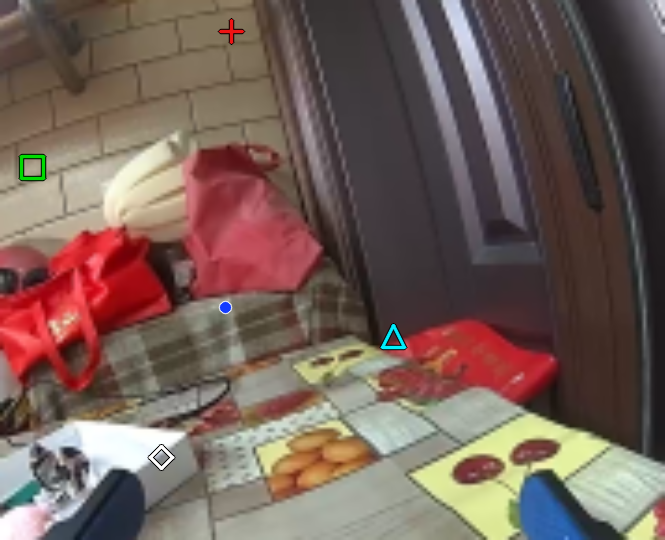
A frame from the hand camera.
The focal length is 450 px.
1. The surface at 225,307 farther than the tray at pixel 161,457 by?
0.472 metres.
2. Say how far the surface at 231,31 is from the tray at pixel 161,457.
1.187 metres.
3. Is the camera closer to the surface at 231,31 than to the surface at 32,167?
Nope.
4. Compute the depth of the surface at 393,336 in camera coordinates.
0.883 metres.
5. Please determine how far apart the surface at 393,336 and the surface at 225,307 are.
0.333 metres.
